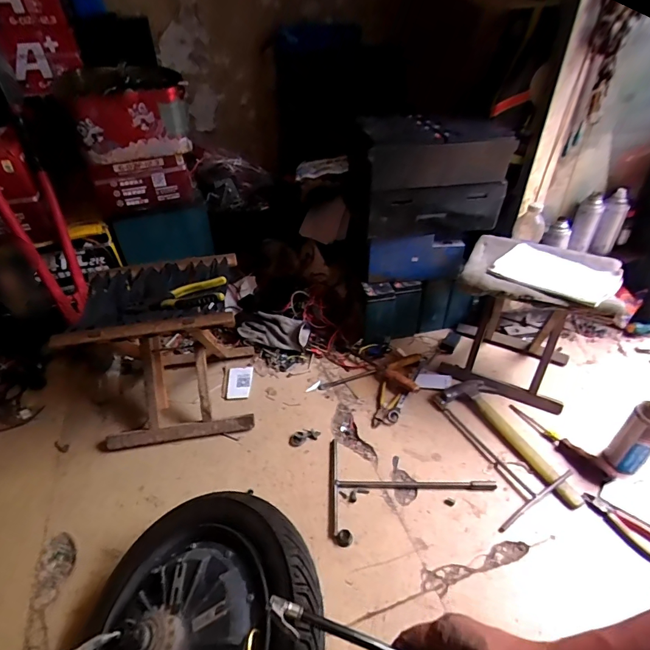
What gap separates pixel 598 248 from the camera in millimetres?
1194

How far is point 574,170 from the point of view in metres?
1.114

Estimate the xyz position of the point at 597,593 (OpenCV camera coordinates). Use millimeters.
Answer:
(431, 425, 650)

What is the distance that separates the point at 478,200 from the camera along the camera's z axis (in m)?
0.967

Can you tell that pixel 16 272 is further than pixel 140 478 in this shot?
Yes

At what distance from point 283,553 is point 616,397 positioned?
2.980 feet

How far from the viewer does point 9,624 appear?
2.061 feet

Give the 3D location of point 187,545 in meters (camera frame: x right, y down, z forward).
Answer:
(-0.194, 0.311, 0.580)

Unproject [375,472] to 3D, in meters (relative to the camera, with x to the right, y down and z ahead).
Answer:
(0.099, 0.291, 0.810)

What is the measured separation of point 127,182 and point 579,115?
1.087 metres

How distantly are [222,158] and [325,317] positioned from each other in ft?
1.857

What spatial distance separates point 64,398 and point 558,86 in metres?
1.357

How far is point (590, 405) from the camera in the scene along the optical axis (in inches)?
38.64

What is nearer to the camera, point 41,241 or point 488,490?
point 488,490

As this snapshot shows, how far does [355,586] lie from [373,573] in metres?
0.038

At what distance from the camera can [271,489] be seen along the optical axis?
79.2 centimetres

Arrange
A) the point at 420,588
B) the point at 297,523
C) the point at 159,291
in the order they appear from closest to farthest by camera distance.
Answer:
1. the point at 420,588
2. the point at 297,523
3. the point at 159,291

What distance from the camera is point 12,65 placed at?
1.006 meters

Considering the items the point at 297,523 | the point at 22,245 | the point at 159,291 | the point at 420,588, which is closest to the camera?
the point at 420,588

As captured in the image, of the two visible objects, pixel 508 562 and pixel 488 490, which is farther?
pixel 488 490

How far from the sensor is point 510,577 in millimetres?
669

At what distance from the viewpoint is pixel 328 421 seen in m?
0.907

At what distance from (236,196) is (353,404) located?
0.730 m
